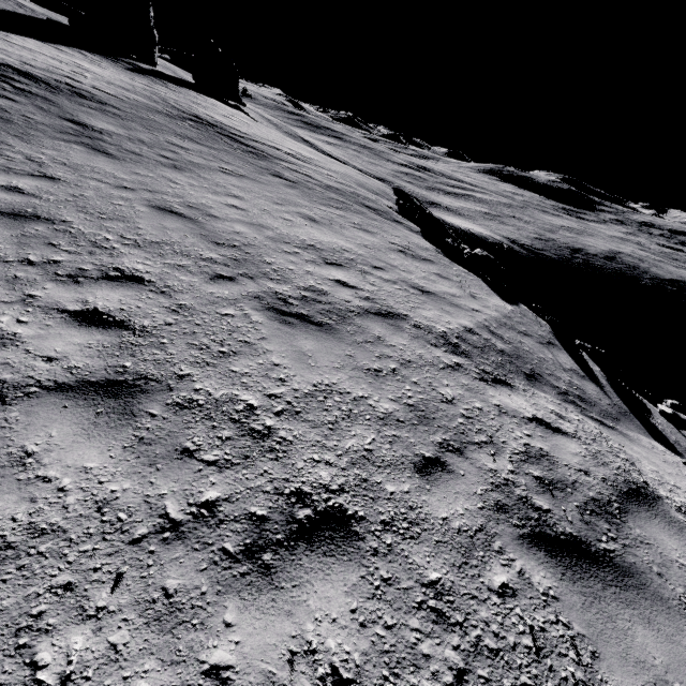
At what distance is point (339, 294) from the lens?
622 centimetres

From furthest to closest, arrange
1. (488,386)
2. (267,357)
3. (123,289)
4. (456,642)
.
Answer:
1. (488,386)
2. (123,289)
3. (267,357)
4. (456,642)

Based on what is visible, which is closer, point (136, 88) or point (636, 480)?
point (636, 480)

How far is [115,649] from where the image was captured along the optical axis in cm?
178

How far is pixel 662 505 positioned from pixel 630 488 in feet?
1.27

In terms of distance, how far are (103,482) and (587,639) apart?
368 centimetres

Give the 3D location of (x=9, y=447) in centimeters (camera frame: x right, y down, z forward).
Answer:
(-237, 74, 244)

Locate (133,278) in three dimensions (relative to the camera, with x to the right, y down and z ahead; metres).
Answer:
(-2.88, -0.89, 4.71)

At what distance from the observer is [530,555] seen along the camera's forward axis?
2.94 metres

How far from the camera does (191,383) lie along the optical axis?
3.43m

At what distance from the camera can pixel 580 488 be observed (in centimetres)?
383

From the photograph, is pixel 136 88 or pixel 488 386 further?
pixel 136 88

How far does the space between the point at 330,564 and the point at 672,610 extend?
301 cm

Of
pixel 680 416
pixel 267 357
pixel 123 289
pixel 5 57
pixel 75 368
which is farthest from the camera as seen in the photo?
pixel 5 57

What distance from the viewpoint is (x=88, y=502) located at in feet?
7.53

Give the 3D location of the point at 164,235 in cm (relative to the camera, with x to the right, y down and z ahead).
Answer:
(-319, -192, 612)

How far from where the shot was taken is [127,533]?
87.1 inches

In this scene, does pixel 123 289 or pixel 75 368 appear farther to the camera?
pixel 123 289

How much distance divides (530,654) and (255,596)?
189 cm

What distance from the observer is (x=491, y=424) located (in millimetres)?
4309

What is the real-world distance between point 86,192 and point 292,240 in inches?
159

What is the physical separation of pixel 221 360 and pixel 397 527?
96.8 inches

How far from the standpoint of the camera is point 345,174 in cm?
2195
